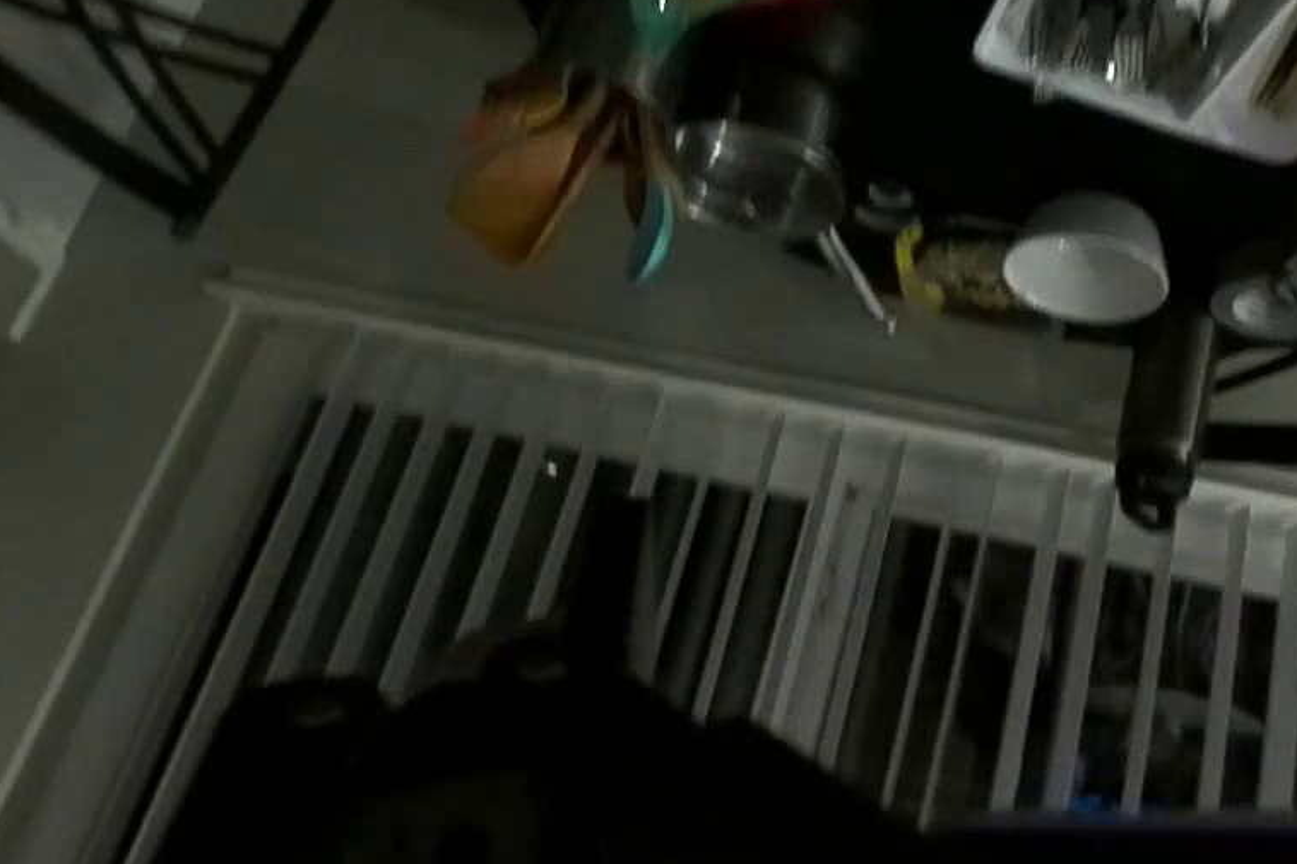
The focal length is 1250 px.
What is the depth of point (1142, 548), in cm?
163.9
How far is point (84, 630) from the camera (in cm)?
165.7
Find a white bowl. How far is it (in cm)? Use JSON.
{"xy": [1082, 267], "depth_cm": 115.0}
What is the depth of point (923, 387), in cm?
177.2
